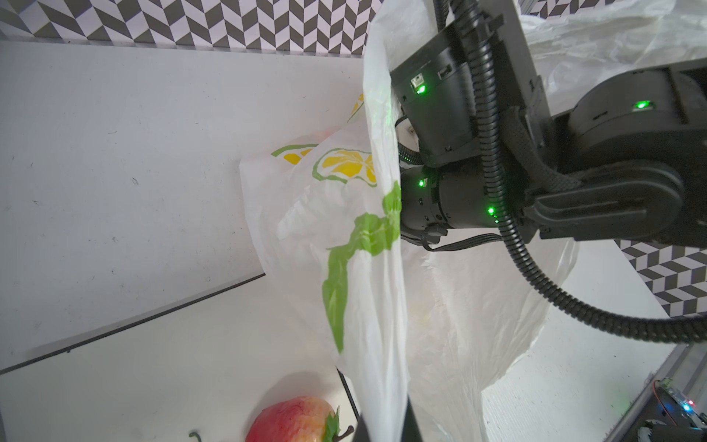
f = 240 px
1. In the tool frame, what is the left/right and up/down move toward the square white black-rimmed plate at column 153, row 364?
Go 19.7cm to the left and 9.9cm down.
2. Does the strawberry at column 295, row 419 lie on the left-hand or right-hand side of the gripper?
Left, no doubt.
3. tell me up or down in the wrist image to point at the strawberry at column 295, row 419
Down, in the image.
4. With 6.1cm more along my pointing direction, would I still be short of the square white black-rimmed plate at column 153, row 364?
Yes.
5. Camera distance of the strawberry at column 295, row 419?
It's about 18.9cm away.
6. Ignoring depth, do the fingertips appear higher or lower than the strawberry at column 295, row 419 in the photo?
In the photo, the fingertips appear higher than the strawberry at column 295, row 419.
